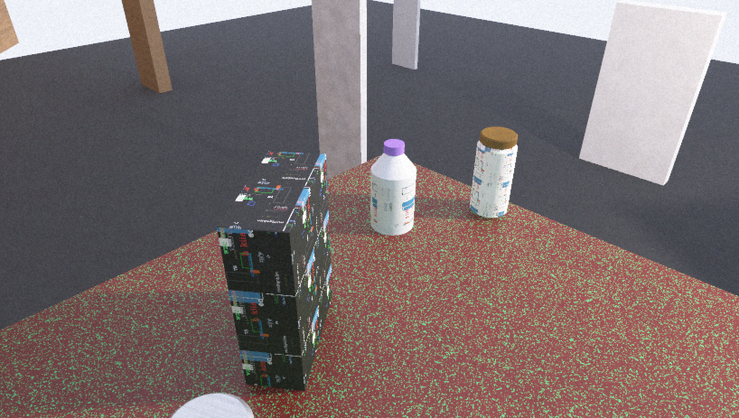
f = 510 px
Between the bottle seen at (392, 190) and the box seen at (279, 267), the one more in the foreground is the box.
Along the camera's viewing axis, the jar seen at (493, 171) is seventy-seven centimetres out.
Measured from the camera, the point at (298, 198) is forty-eight centimetres away.
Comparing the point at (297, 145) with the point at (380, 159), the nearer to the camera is the point at (380, 159).
